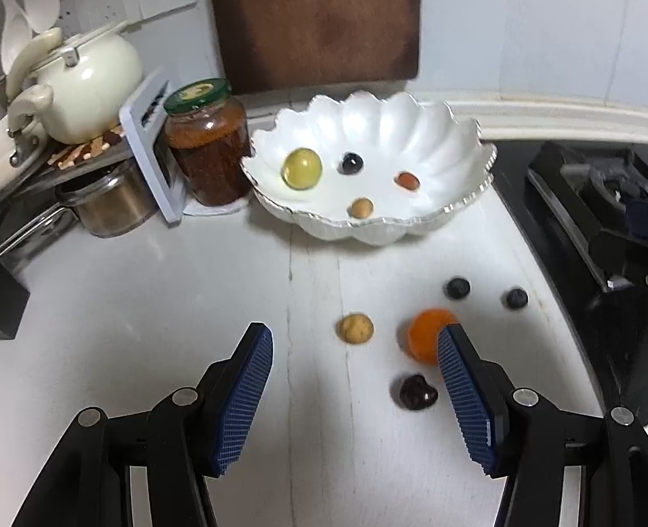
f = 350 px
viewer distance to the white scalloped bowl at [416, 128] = 45.3 centimeters
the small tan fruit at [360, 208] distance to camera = 36.8 centimeters
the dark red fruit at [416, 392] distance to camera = 23.6 centimeters
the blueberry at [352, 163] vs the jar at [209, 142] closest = the jar
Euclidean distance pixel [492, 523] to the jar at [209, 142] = 44.0 centimeters
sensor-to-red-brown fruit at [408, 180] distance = 39.5 centimeters
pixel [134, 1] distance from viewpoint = 32.9 centimeters
